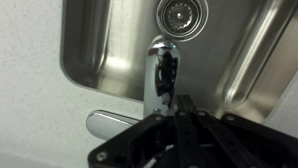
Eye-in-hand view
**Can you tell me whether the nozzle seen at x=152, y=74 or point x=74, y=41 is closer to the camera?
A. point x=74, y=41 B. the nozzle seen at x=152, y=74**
B

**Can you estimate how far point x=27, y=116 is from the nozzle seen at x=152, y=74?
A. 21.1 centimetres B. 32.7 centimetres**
B

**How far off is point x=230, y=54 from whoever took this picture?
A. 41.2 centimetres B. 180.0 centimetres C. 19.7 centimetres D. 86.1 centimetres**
A

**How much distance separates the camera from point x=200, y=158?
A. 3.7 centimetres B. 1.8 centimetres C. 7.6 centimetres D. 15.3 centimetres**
C

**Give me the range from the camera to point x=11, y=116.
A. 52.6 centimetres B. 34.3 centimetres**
B

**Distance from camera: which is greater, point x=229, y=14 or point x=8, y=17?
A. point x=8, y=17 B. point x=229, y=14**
B

